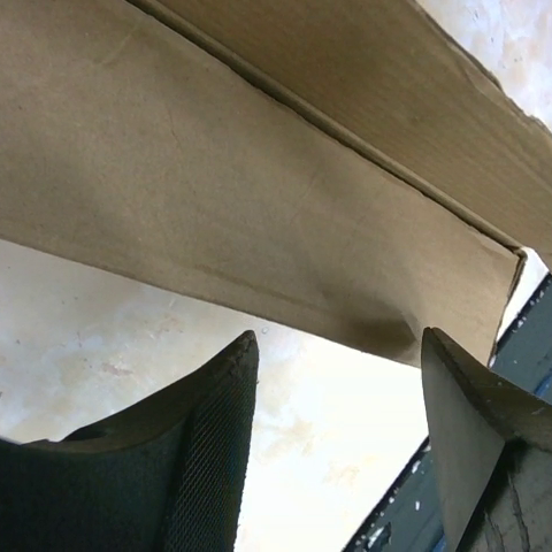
- Are the gripper fingertips closer than 40 millimetres to the cardboard at column 55, row 129?
[1] No
[2] Yes
- 1
- Does the box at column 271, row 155 lie closer than 130 millimetres to the tips of the claw?
[1] No
[2] Yes
- 2
